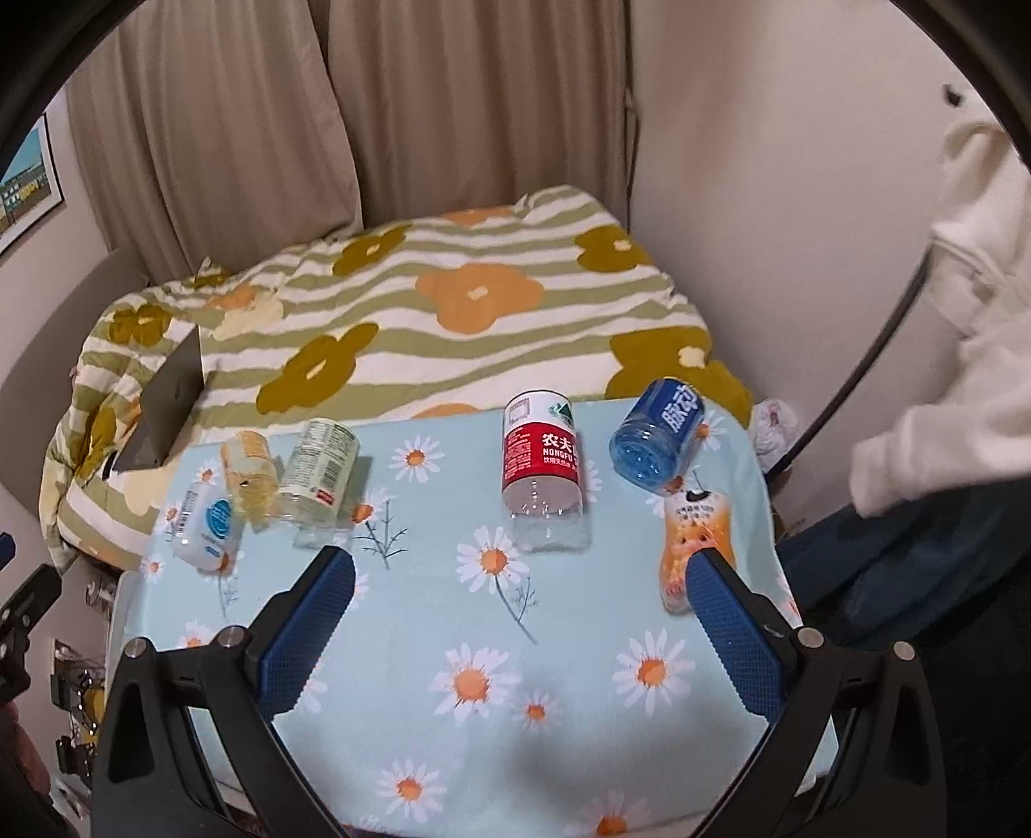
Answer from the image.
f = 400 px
| camera-to-white bottle @ (x=205, y=534) distance | 11.1 in |
| direct distance the white bottle @ (x=205, y=534)–the blue bottle @ (x=649, y=449) | 16.3 in |
| measured depth of the blue bottle @ (x=649, y=449) | 12.2 in |
| width of the blue bottle @ (x=649, y=449) | 2.4 in |
